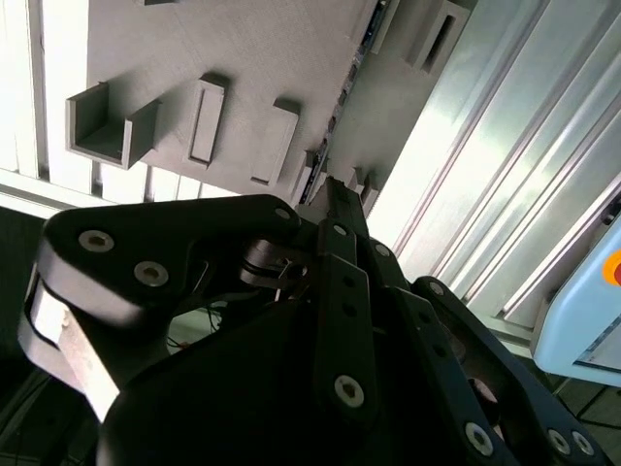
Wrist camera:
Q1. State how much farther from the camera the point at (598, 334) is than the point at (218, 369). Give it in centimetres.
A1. Around 23.8 cm

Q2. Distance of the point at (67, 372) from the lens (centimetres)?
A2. Around 8.0 cm

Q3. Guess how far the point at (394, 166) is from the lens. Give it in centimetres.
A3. Around 26.8 cm

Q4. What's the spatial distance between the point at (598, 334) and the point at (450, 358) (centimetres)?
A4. Around 30.4 cm

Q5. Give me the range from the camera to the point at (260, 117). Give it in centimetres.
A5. Around 25.0 cm

